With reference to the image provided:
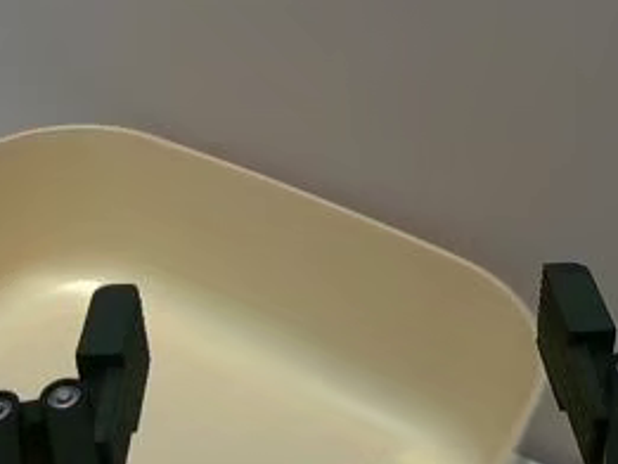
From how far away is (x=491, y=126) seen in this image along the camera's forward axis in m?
0.310

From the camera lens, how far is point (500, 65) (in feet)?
0.968

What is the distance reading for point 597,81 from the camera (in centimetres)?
28.0

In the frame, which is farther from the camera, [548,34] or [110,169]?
[110,169]

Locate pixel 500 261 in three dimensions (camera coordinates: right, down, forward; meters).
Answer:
(0.069, 0.010, 0.339)

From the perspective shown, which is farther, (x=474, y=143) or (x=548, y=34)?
(x=474, y=143)

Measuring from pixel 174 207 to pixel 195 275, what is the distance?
32 millimetres

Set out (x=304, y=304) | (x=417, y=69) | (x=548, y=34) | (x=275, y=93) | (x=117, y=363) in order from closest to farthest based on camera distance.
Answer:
(x=117, y=363) < (x=548, y=34) < (x=417, y=69) < (x=275, y=93) < (x=304, y=304)

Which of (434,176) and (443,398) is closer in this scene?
(434,176)

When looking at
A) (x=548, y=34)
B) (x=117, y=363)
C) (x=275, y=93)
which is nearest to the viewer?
(x=117, y=363)

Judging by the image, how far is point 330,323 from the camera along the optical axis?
38.3 centimetres

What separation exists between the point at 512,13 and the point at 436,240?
0.327 ft

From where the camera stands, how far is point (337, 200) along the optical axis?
0.368 metres

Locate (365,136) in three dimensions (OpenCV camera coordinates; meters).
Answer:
(0.021, -0.036, 0.342)

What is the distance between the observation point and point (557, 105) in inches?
11.50

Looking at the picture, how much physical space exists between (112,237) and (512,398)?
7.62 inches

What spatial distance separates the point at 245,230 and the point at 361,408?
8.4cm

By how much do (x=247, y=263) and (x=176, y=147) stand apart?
0.186 feet

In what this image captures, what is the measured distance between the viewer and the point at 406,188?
34.5 centimetres

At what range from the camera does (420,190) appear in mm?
342

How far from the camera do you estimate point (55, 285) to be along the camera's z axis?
42.4cm

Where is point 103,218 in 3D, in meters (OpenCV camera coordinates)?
(-0.092, -0.007, 0.420)

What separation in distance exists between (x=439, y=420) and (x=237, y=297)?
99mm
